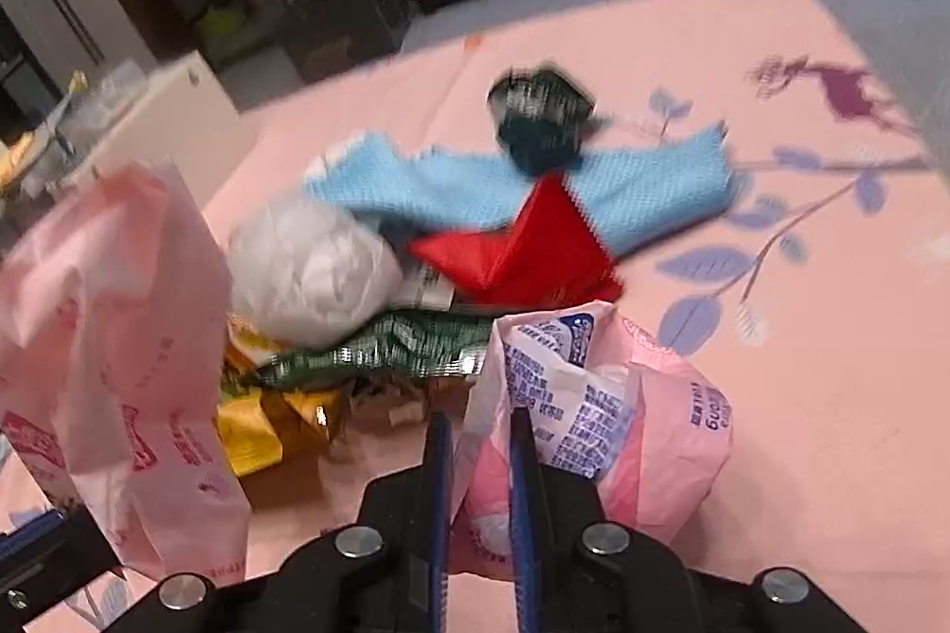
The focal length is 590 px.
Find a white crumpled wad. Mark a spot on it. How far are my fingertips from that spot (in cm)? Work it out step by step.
Where the fingertips would meet: at (488, 441), depth ≈ 12.9 cm
White crumpled wad: at (313, 267), depth ≈ 21.9 cm
Ahead = object depth - fingertip depth = 21.9 - 12.9 = 9.0 cm
Right of the fingertips ≈ -6.7 cm
Down from the fingertips ≈ -4.1 cm
Distance = sqrt(ahead^2 + right^2 + down^2) = sqrt(9.0^2 + (-6.7)^2 + (-4.1)^2) = 11.9 cm
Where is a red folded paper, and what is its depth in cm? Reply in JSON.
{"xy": [521, 244], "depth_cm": 25.1}
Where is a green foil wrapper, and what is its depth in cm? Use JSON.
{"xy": [398, 352], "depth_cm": 22.8}
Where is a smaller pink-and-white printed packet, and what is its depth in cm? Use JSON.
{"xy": [587, 405], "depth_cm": 11.7}
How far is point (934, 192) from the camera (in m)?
0.241
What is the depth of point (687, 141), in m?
0.310
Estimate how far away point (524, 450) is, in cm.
9.9
